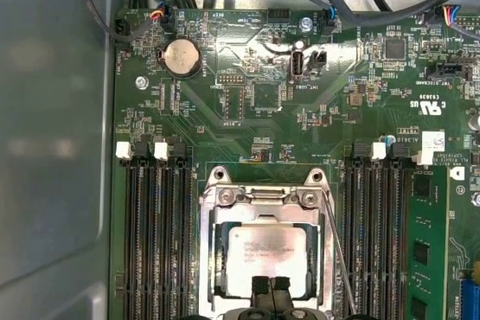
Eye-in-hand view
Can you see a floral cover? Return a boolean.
false
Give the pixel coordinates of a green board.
<238, 120>
